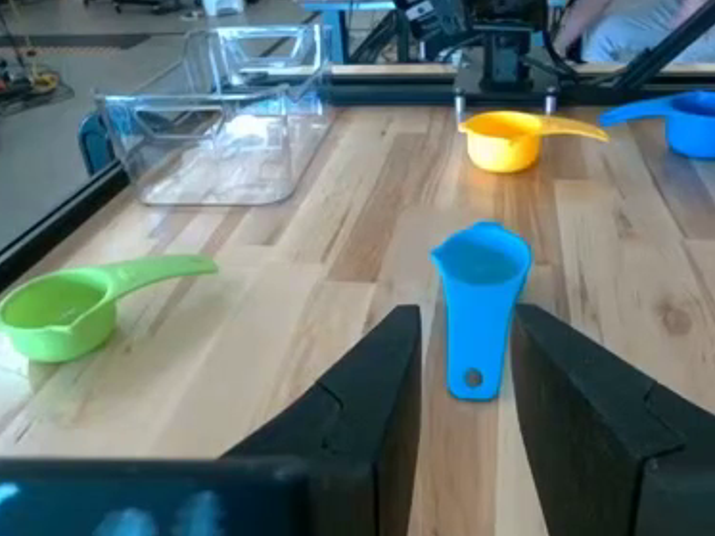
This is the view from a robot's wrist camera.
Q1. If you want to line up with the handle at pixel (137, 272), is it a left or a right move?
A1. Left.

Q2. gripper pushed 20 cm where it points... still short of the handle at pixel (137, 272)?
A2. Yes.

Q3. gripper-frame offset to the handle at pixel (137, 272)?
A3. 19.5 cm to the left, 11.2 cm down, 27.6 cm forward.

